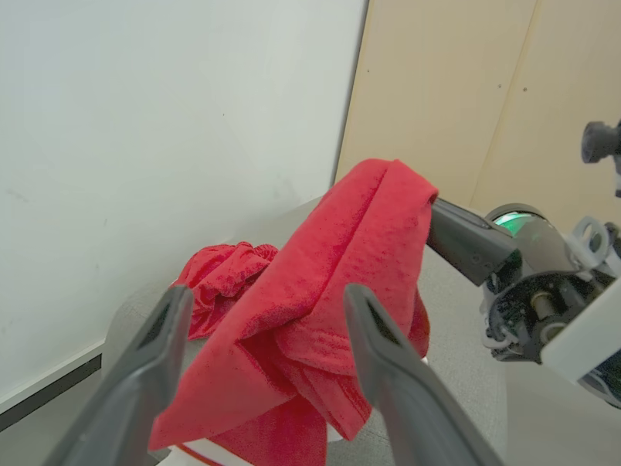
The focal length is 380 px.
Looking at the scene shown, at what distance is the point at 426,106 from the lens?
1500 millimetres

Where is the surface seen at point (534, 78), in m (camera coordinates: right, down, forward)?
(0.723, -0.500, 1.349)

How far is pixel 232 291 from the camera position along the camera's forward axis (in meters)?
0.47

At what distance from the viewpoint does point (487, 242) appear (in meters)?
0.21

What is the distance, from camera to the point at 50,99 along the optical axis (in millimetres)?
568

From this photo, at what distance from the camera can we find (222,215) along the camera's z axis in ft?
3.58

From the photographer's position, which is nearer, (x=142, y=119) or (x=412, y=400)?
(x=412, y=400)

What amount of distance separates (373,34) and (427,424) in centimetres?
163.2

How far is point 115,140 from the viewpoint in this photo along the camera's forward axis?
0.70 meters

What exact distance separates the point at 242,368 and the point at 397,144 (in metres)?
1.52

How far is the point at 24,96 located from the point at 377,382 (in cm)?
67.9

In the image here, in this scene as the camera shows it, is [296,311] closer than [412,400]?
No

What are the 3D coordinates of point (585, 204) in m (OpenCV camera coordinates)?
(0.932, -0.094, 1.394)

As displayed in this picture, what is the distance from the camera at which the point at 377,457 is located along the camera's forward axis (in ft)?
1.28

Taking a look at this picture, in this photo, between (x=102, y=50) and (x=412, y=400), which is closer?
(x=412, y=400)

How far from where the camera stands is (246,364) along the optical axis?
155 mm

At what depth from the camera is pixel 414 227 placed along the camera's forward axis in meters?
0.19

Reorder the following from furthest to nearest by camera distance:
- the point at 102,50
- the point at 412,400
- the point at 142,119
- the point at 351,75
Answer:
the point at 351,75 → the point at 142,119 → the point at 102,50 → the point at 412,400

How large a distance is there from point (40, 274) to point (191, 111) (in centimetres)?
48.2

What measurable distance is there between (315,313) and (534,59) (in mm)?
1491

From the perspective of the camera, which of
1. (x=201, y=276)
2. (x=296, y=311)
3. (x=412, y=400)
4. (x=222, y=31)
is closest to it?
(x=412, y=400)

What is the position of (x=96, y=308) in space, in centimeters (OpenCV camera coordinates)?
(-46.7, 16.5, 76.0)

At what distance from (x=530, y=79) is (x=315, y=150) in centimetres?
74.2
